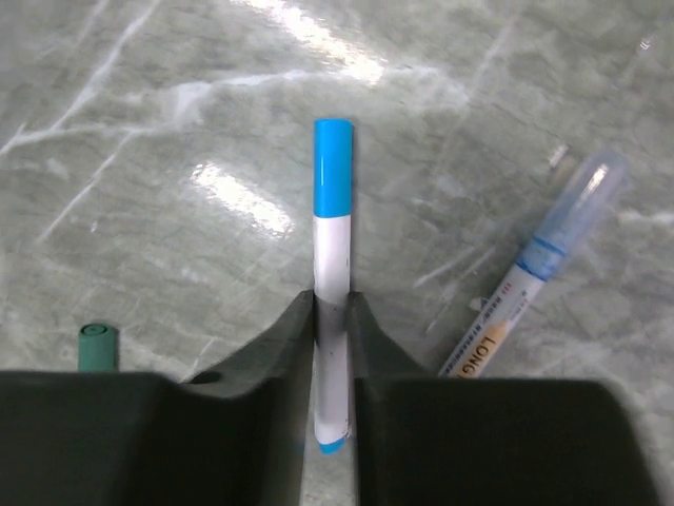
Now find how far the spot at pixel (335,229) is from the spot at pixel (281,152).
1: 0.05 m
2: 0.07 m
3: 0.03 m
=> 3
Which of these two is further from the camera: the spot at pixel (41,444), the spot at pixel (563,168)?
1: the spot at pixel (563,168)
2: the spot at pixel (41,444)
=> 1
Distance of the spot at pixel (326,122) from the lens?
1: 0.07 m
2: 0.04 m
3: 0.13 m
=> 3
